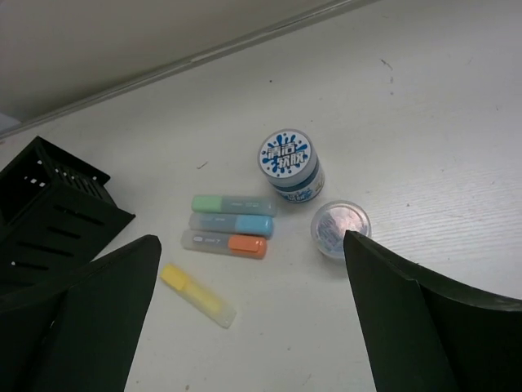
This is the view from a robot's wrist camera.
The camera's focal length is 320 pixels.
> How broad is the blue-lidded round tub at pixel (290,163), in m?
My estimate is 0.059m.
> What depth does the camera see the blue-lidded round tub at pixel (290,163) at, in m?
I'd estimate 0.345m.
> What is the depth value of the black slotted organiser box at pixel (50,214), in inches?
The black slotted organiser box at pixel (50,214) sits about 15.4in away.
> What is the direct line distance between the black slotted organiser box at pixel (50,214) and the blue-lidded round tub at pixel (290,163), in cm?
I'd say 29.8cm.
